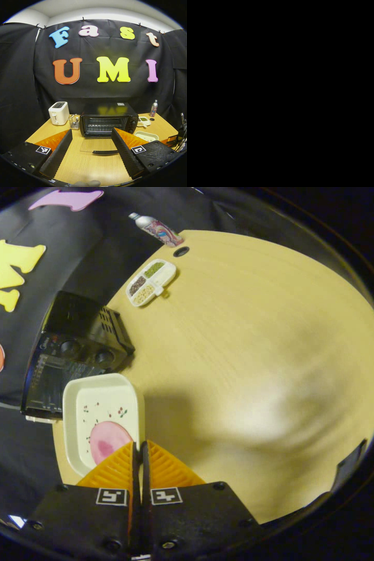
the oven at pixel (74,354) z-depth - 239 mm
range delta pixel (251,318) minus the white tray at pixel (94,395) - 40 mm
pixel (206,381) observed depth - 236 mm
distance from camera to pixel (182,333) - 280 mm
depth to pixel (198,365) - 250 mm
